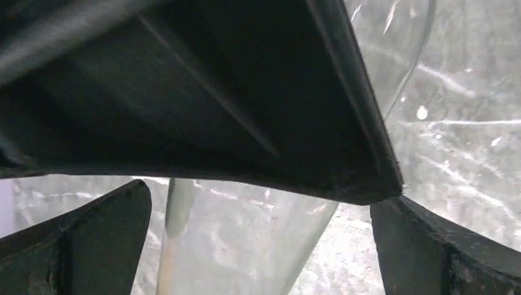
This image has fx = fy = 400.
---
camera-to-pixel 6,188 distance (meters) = 0.59
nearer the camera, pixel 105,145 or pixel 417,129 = pixel 105,145
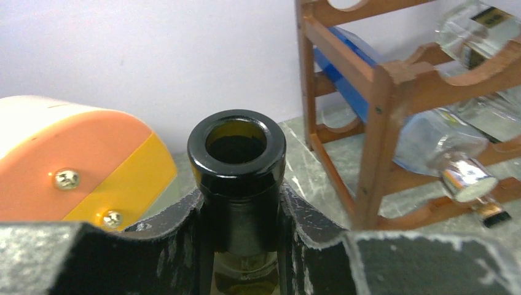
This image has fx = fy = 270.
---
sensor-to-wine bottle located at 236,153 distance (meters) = 0.11
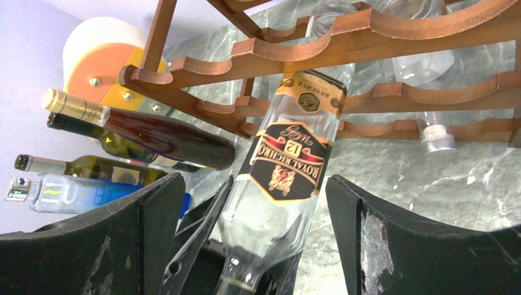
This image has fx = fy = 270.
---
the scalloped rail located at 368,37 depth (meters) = 0.17
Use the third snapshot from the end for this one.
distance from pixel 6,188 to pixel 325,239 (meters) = 0.51
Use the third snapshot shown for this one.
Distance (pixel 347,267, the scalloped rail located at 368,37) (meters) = 0.14
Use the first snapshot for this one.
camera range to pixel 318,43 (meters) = 0.06
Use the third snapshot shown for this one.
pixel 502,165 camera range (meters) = 0.31
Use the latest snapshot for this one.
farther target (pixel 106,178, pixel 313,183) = pixel 106,178
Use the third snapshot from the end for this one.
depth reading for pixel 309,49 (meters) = 0.07
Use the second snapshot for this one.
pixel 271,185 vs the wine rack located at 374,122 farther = wine rack located at 374,122
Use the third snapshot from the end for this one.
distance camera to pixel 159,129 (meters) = 0.08
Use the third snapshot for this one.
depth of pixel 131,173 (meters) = 0.59
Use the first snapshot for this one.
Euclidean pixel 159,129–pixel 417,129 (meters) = 0.22
